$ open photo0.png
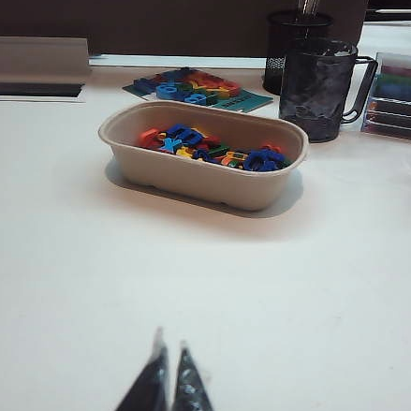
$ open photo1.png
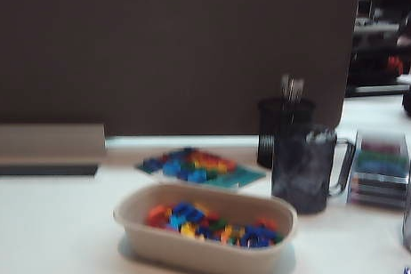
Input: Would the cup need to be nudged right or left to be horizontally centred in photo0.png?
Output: left
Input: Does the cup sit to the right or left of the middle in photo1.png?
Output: right
